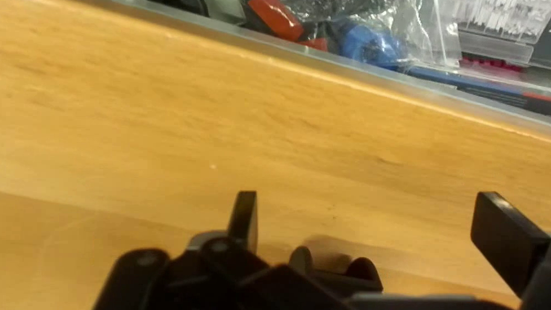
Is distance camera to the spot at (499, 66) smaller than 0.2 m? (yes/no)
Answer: no
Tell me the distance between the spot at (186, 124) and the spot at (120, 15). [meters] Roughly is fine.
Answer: approx. 0.06 m
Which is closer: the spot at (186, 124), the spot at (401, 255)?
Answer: the spot at (186, 124)
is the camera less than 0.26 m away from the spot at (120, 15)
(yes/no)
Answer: yes
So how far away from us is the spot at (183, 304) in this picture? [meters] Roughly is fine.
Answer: approx. 0.11 m
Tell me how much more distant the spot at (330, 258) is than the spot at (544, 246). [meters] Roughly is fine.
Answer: approx. 0.15 m
